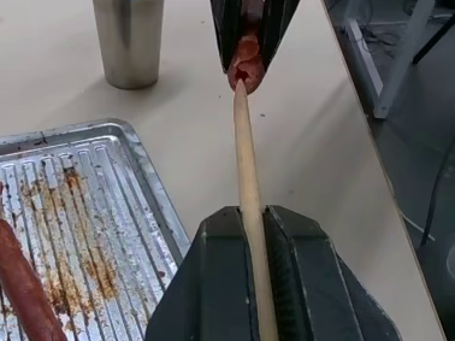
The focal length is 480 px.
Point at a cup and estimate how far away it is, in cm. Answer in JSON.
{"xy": [130, 24], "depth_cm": 38.4}
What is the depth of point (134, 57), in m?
0.406
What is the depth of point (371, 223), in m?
0.325
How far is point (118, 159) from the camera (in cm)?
34.4
